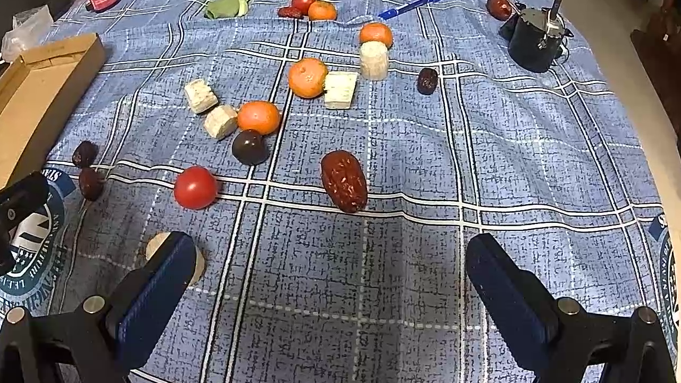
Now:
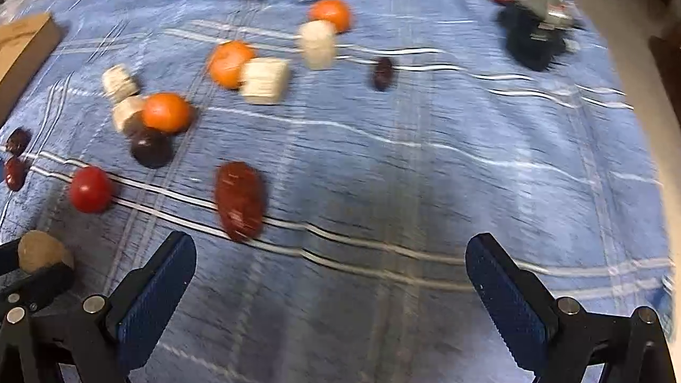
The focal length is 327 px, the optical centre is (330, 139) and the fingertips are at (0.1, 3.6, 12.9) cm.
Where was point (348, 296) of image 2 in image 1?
[438, 242]
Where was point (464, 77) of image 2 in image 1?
[487, 80]
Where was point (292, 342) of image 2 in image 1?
[405, 282]
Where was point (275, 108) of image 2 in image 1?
[349, 111]
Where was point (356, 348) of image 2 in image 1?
[452, 281]
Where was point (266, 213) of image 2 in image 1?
[366, 189]
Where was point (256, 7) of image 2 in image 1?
[307, 30]
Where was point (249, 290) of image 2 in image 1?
[362, 249]
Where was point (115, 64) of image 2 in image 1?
[190, 79]
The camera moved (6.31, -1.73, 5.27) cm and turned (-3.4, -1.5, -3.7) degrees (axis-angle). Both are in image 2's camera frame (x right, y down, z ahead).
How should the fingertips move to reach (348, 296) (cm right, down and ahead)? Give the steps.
Same point in image 1: (438, 242)
Lens distortion: too large to triangulate
Estimated depth ≈ 14.8 cm
Right of the camera ≈ 0.9 cm
Down from the camera ≈ 7.7 cm
Offset = (right, down, depth) − fingertips = (0.9, 7.7, 14.8) − (0.1, 3.6, 12.9) = (0.8, 4.1, 1.9) cm
Is that point where the fingertips would close? no
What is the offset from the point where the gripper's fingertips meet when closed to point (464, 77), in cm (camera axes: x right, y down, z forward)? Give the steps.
Same point in image 1: (487, 80)
Lens distortion: too large to triangulate
Estimated depth ≈ 22.3 cm
Right of the camera ≈ 9.8 cm
Down from the camera ≈ -4.6 cm
Offset = (right, down, depth) − fingertips = (9.8, -4.6, 22.3) − (0.1, 3.6, 12.9) = (9.7, -8.2, 9.4) cm
Is that point where the fingertips would close? no
